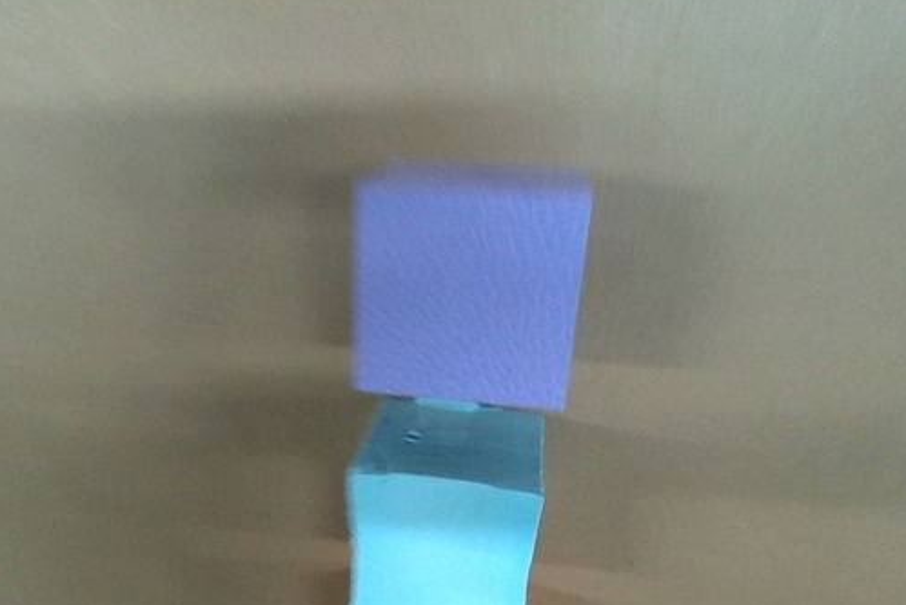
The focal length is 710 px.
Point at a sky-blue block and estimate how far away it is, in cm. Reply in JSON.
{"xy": [447, 473], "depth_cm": 20.7}
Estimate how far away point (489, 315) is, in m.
0.189
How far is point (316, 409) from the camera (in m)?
0.283
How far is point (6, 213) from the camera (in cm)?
27.7
